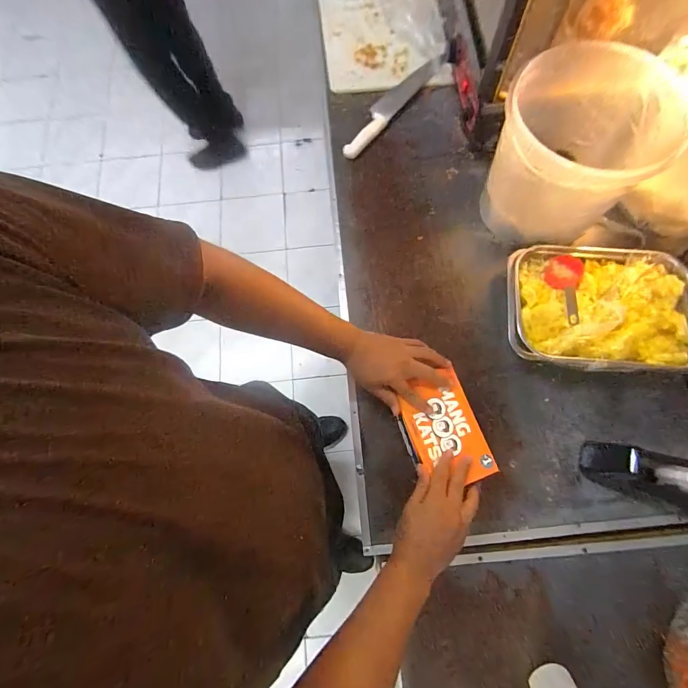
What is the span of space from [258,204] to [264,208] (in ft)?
0.12

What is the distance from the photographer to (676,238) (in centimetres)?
62.2

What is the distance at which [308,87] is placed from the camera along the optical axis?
2046 millimetres

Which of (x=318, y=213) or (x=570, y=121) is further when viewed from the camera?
(x=318, y=213)

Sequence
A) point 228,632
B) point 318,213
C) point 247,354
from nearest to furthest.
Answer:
point 228,632 → point 247,354 → point 318,213

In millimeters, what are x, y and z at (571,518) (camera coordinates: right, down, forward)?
(357, 273, 536)

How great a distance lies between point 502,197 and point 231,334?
111.7 cm

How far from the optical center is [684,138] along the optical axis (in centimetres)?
49.5

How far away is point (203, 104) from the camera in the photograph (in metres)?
1.72

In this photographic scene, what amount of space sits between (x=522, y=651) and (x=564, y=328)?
0.49 m

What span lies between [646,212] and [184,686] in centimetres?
94.9

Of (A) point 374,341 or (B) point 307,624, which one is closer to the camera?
(B) point 307,624

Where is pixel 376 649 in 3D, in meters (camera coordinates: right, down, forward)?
(0.036, 0.330, 0.378)

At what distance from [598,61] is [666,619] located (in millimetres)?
802

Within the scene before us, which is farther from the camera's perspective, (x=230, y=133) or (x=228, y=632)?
(x=230, y=133)

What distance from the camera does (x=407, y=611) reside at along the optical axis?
1.332 ft

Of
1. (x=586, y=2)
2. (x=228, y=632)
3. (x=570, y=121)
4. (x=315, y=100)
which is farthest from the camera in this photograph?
(x=315, y=100)

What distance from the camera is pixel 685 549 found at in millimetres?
507

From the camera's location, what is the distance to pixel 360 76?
779mm

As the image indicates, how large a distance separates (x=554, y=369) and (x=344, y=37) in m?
0.88

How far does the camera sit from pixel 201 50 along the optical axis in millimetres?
1696

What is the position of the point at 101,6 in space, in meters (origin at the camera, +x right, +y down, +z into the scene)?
(-1.251, -1.749, 1.857)

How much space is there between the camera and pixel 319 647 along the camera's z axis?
37.8 centimetres
